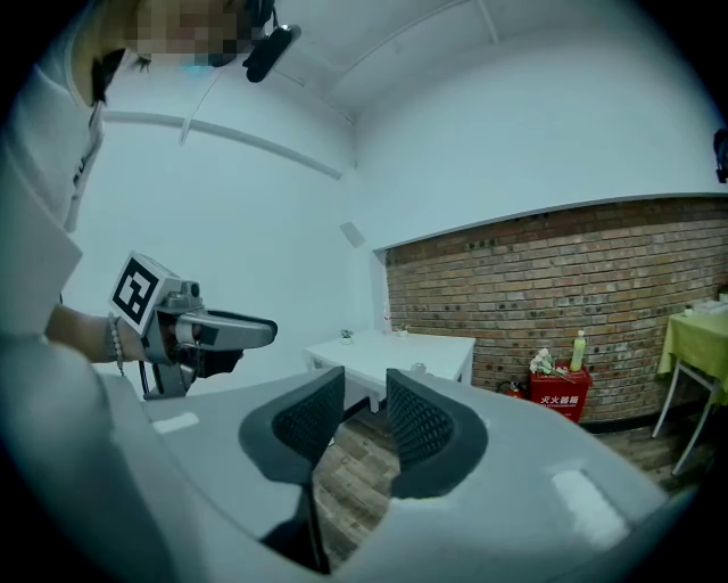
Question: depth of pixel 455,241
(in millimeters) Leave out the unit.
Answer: 1082

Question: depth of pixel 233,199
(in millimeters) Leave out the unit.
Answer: 801

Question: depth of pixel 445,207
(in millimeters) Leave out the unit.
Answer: 992

